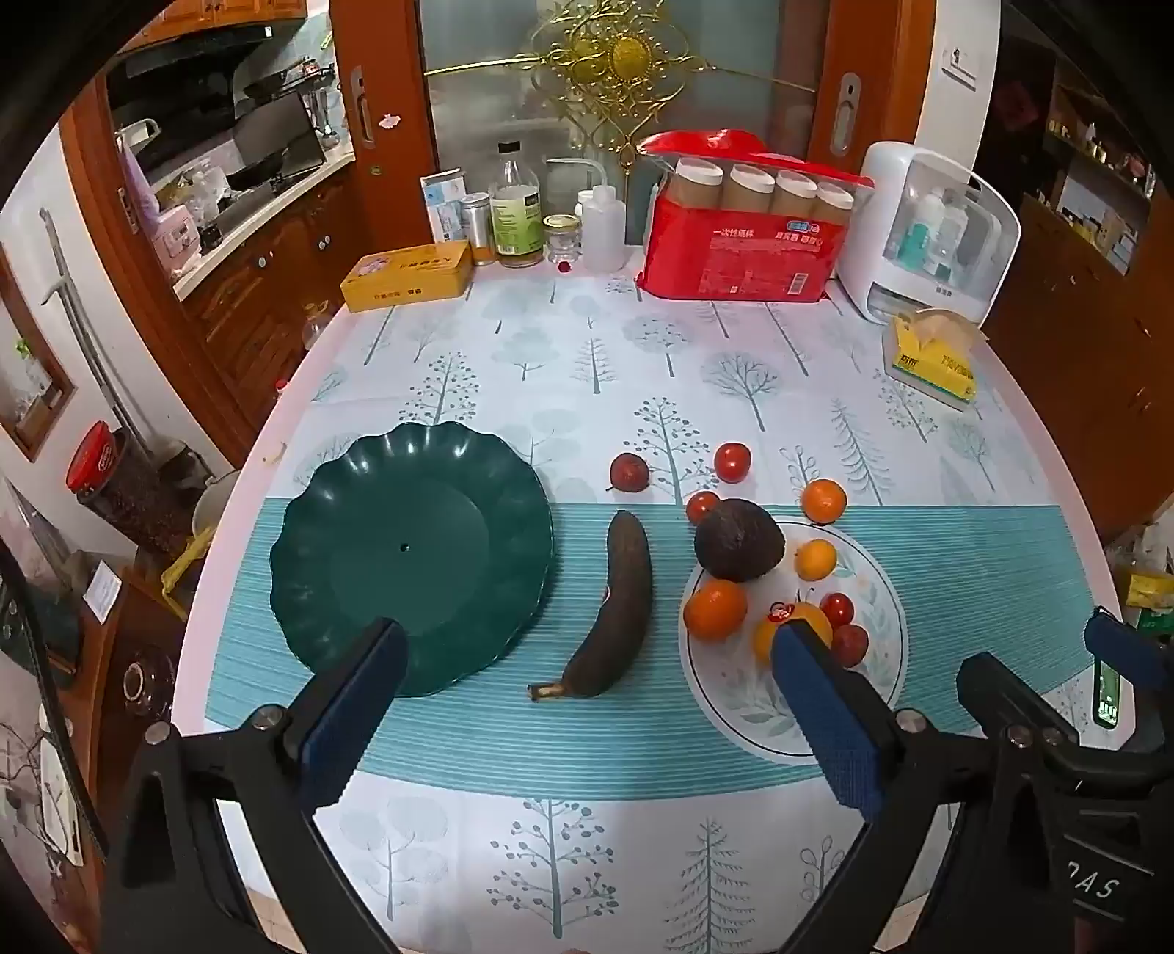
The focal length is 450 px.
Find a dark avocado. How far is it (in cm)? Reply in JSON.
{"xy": [739, 544], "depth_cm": 28.9}
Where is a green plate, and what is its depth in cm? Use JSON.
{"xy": [425, 528], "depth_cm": 34.5}
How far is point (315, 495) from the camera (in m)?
0.345
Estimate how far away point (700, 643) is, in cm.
29.9
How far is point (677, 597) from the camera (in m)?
0.320
